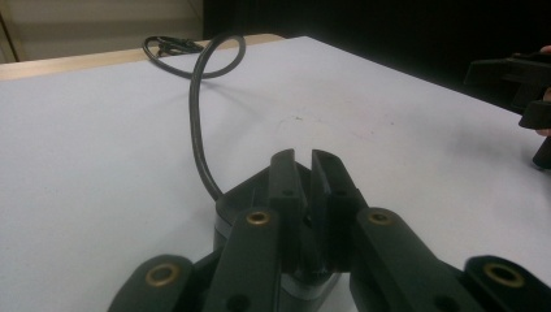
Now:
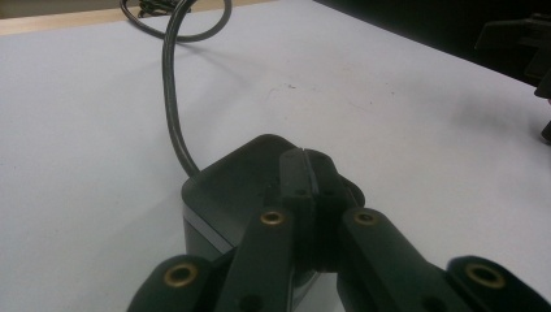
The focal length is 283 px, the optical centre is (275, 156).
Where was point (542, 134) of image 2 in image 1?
[533, 161]
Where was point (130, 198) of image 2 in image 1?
[158, 218]
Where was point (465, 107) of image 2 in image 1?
[461, 136]
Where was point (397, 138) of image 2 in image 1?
[397, 165]
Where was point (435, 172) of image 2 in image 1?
[435, 196]
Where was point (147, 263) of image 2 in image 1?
hidden
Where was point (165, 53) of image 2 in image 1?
[192, 87]
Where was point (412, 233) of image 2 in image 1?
hidden
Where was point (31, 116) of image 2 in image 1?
[69, 145]
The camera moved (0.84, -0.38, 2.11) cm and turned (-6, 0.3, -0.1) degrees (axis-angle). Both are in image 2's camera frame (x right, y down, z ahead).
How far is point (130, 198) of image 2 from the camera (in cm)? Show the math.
Same point in image 1: (158, 218)
Lens distortion: small
Without the rotation = (158, 218) rotated by (6, -0.3, 0.1) degrees = (158, 187)
Disparity in x = 158 − 130 = 28 px
Pixels from centre = 158 − 275 = -117 px
Depth = (focal length × move right − pixels from centre × move ahead) / disparity = (283 × 0.84 − (-117) × 2.11) / 28 = (237.72 − (-246.87)) / 28 = 484.59 / 28 = 17.3 cm
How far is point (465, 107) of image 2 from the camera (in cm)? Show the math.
Same point in image 1: (461, 136)
Lens distortion: small
Without the rotation = (461, 136) rotated by (6, -0.3, 0.1) degrees = (461, 106)
Disparity in x = 461 − 465 = -4 px, too small to triangulate
Depth ≈ 33.6 cm
